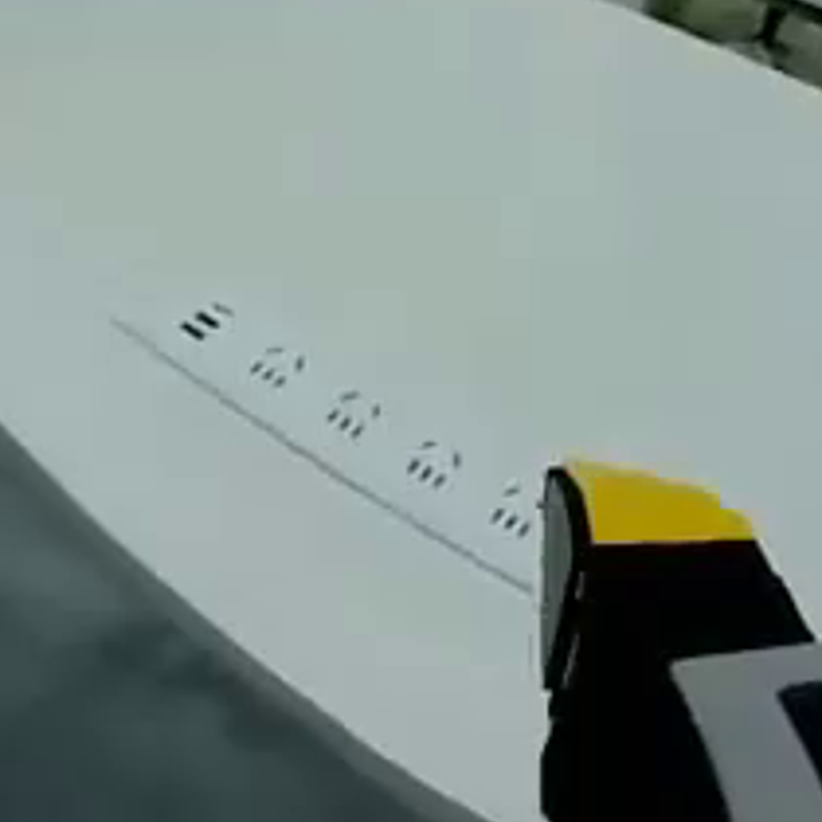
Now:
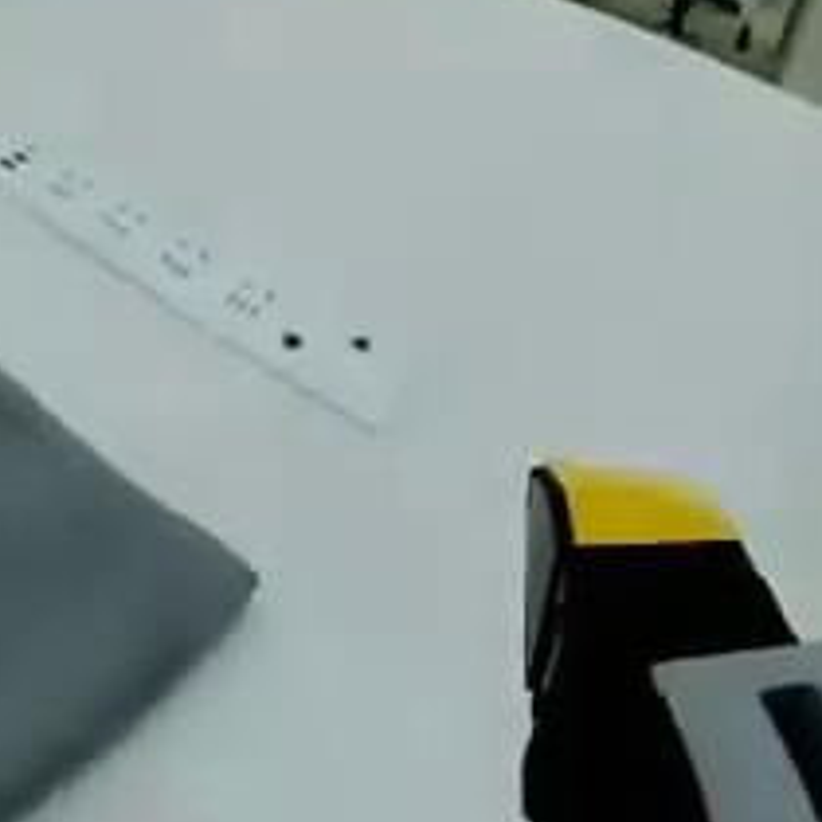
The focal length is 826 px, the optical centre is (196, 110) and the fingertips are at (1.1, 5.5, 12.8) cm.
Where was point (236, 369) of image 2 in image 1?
[442, 564]
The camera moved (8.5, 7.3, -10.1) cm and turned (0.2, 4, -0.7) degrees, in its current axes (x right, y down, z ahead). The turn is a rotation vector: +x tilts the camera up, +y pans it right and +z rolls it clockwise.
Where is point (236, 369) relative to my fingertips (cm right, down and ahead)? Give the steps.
In image 1: (442, 564)
Lens distortion: too large to triangulate
Depth ≈ 36.8 cm
Right of the camera ≈ 1.9 cm
Down from the camera ≈ 12.0 cm
From the fingertips = (right, down, depth) - fingertips = (1.9, 12.0, 36.8) - (1.1, 5.5, 12.8) = (0.8, 6.5, 24.0) cm
Between the fingers? no
